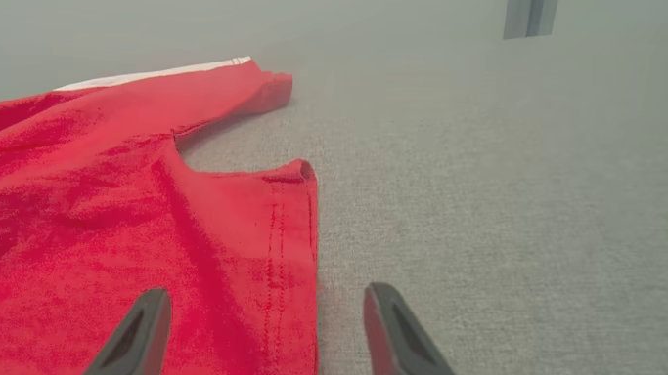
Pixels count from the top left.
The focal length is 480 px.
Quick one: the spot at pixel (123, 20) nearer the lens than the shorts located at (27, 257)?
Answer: No.
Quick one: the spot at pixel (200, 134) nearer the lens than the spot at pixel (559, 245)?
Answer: No.
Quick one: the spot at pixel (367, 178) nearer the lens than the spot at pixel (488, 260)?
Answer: No.
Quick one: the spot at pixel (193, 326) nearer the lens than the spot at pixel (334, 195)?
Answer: Yes.
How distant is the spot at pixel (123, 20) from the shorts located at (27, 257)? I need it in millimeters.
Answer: 586 mm.
